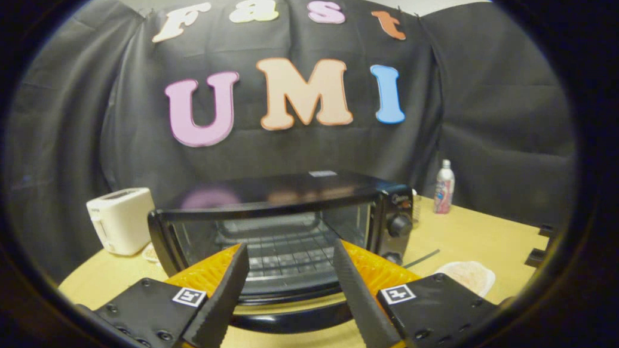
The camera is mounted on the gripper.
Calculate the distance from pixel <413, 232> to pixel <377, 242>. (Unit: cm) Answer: 27.8
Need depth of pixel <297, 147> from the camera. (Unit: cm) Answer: 68.8
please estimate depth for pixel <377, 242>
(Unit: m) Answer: 0.249
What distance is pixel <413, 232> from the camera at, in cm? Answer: 44.7
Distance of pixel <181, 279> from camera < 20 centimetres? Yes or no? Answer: yes
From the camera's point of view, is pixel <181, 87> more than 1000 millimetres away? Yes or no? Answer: no
